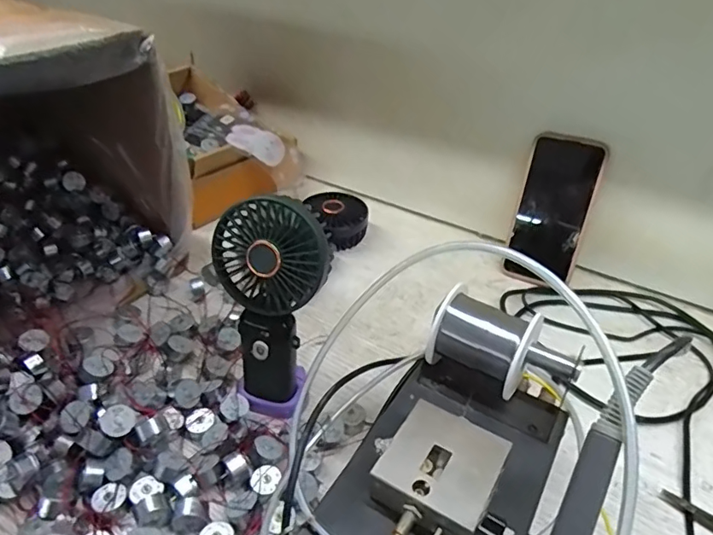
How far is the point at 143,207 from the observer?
57.1 centimetres

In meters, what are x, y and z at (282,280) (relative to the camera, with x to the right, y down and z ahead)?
(-0.054, 0.009, 0.383)

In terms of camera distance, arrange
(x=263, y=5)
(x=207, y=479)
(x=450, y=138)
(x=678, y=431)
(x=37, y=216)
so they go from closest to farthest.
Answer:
(x=207, y=479), (x=678, y=431), (x=37, y=216), (x=450, y=138), (x=263, y=5)

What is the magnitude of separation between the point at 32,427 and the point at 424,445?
29.6cm

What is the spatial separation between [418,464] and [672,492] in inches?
8.89

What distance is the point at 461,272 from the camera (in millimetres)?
607

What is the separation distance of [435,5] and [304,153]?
0.28 m

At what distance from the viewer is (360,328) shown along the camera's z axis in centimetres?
52.9

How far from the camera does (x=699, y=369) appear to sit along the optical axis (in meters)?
0.50

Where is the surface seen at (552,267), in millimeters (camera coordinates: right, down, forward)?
(221, 0, 586)

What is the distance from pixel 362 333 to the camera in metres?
0.52

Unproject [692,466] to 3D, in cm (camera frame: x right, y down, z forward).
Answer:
(27.0, 16.0, 41.5)

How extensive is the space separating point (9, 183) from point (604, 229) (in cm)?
63.4

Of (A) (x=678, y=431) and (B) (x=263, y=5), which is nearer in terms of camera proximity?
(A) (x=678, y=431)

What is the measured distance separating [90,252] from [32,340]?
0.408ft

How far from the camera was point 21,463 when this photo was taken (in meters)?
0.36

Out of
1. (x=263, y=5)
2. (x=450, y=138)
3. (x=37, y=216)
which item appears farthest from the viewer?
(x=263, y=5)

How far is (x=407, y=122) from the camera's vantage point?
67.2cm

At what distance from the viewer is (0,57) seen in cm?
36.1

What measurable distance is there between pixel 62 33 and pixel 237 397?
1.025 feet

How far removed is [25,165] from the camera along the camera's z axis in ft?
1.85

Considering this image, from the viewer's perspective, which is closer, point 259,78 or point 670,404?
point 670,404

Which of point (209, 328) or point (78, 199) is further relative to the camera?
point (78, 199)
